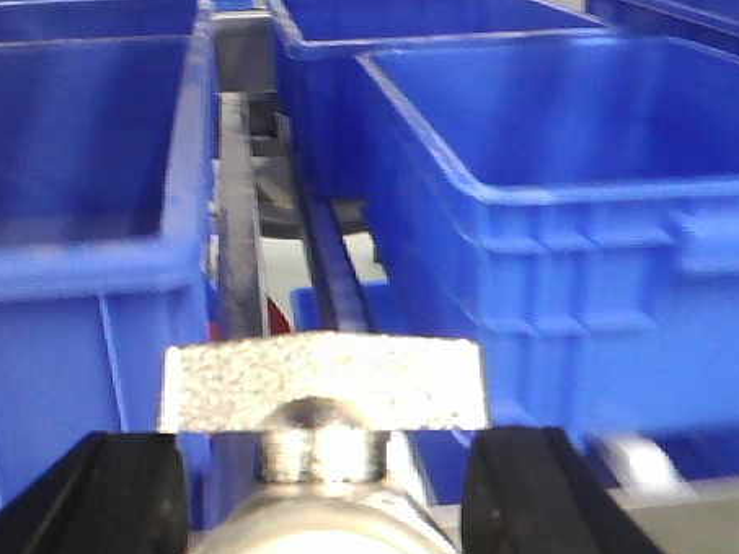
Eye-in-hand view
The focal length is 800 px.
Operator: How far does the camera sit from the surface at (124, 364)?
Robot: approx. 14.0 inches
Operator: Is the surface at (372, 466) more remote from the camera than the surface at (646, 466)? (Y/N)
Robot: N
Operator: Which of these two is further from the camera: the surface at (393, 12), the surface at (70, 259)?
Robot: the surface at (393, 12)
